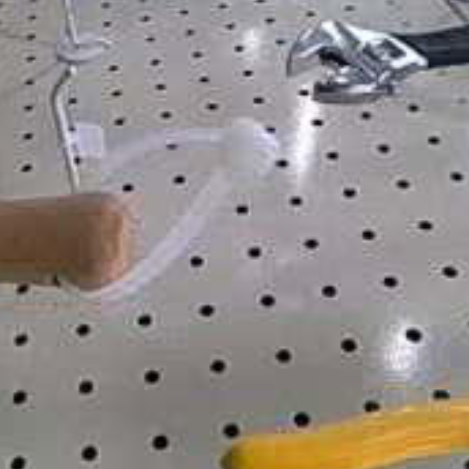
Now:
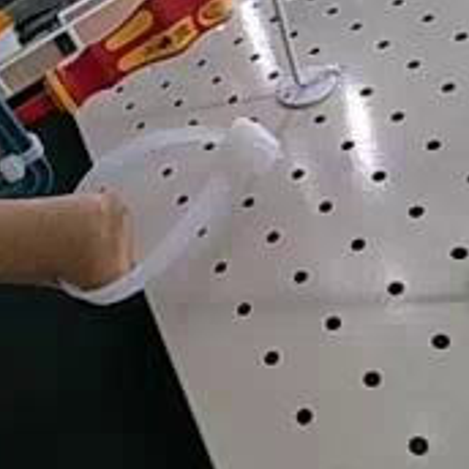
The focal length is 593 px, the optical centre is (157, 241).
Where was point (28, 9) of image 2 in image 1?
out of view
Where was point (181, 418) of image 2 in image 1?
out of view
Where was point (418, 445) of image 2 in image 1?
out of view
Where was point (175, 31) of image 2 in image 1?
out of view
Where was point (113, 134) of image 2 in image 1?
out of view
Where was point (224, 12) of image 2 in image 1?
out of view
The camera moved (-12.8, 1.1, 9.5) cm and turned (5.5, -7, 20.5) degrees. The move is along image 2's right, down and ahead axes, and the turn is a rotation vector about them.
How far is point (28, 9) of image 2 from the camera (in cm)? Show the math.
In image 1: out of view, so can't triangulate
Depth by eye ~ 42.7 cm
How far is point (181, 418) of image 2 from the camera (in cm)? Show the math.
In image 1: out of view, so can't triangulate
Depth by eye ~ 26.4 cm
